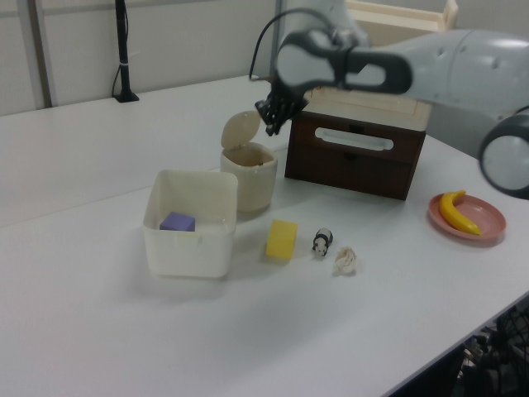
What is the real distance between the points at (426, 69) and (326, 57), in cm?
15.9
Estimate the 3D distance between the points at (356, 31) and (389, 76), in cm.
19.0
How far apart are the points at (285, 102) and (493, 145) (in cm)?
53.5
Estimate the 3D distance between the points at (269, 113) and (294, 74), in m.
0.276
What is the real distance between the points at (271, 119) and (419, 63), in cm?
44.4
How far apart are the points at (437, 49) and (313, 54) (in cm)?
19.5
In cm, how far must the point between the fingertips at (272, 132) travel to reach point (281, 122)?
3.8
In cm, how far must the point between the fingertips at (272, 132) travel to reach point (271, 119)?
5.7
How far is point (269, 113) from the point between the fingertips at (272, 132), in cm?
6.0
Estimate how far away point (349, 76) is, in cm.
77.4
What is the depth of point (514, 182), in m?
0.604
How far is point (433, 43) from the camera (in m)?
0.709
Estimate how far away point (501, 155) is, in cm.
60.5
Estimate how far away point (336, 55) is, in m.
0.778
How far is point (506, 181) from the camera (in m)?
0.611
